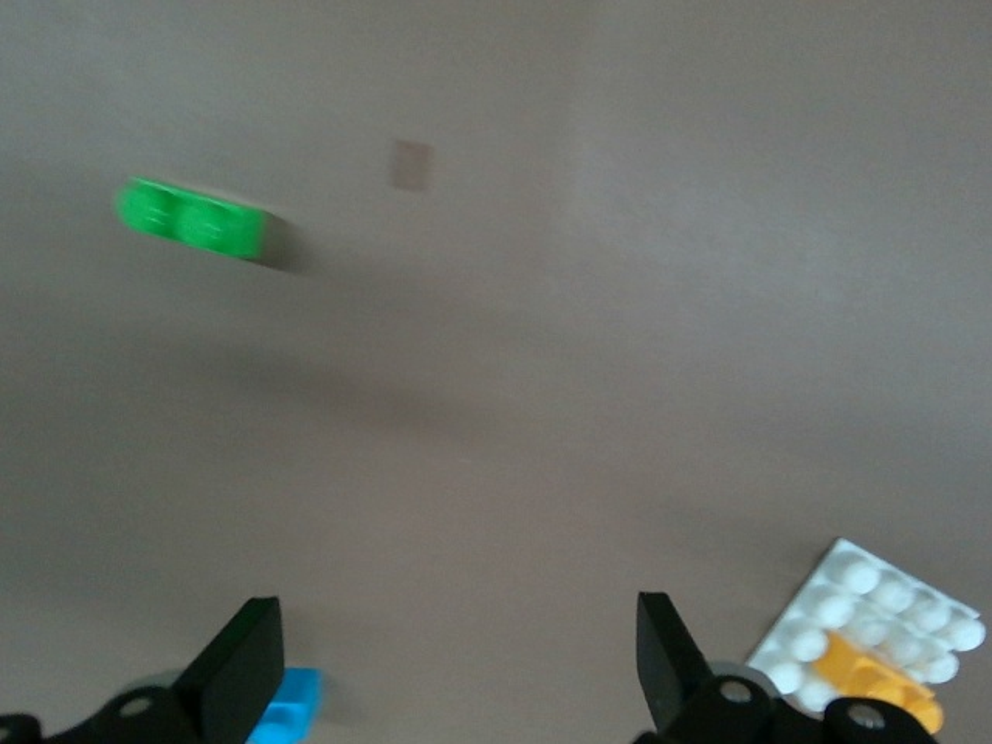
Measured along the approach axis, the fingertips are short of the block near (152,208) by 19 centimeters.
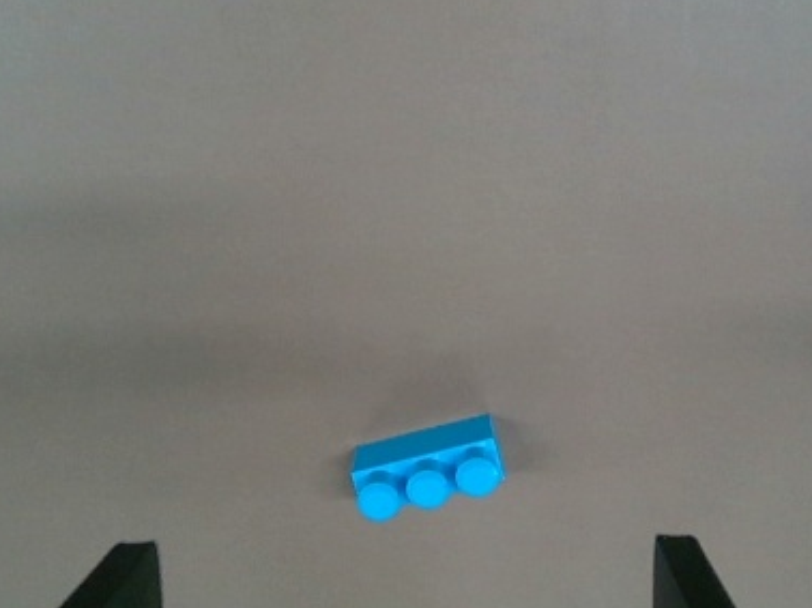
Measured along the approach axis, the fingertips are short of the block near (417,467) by 35 centimeters.
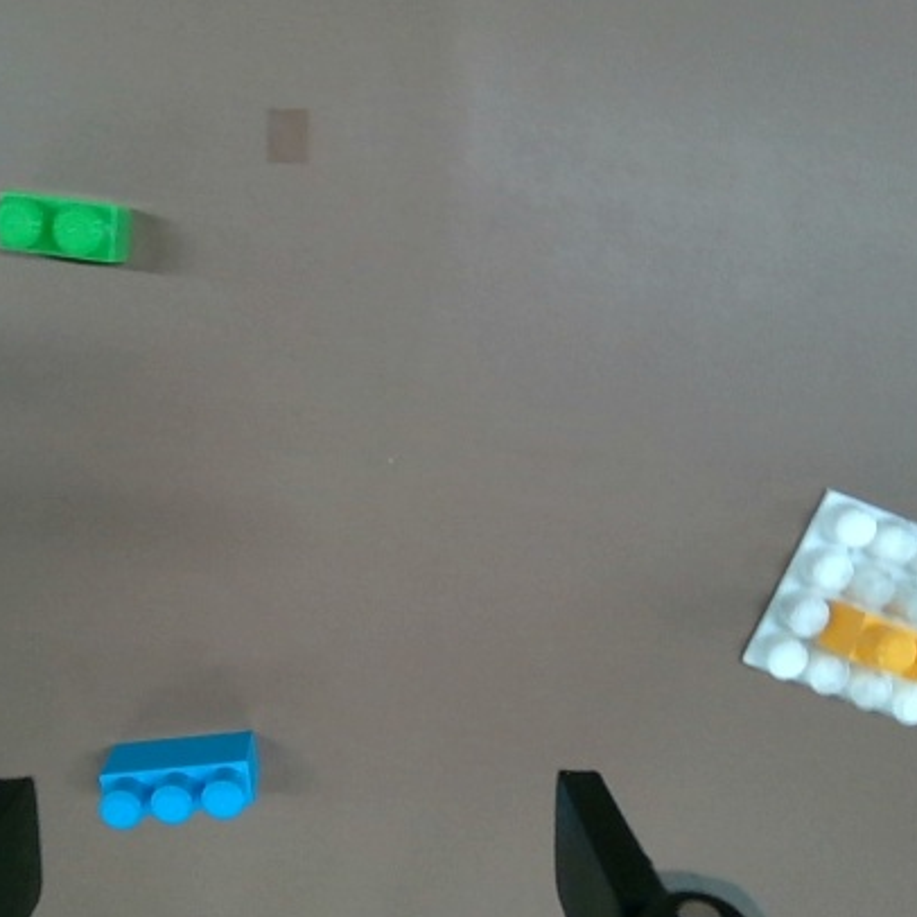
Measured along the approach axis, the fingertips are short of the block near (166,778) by 37 centimeters.
